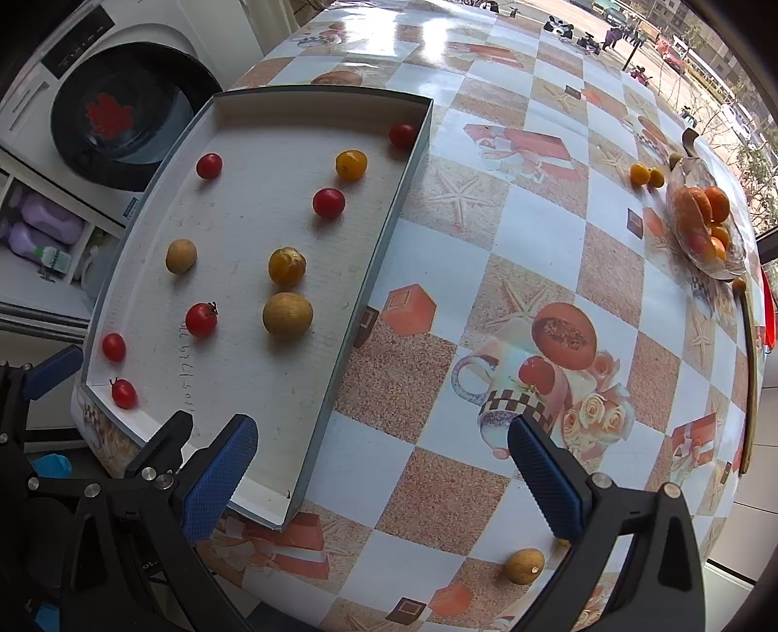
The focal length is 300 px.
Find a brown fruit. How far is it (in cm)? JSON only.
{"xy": [285, 264], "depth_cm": 16.1}
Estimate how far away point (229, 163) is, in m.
0.20
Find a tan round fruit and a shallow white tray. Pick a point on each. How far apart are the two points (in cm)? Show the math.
Tan round fruit: at (287, 314), depth ≈ 15.3 cm
Shallow white tray: at (279, 139), depth ≈ 20.1 cm
Difference across the image ≈ 15.5 cm
Depth difference = 20.1 - 15.3 = 4.8 cm
Total distance = sqrt(difference across the image^2 + depth difference^2) = sqrt(15.5^2 + 4.8^2) = 16.2 cm
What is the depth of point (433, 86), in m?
0.20
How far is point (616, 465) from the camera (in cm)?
14.9
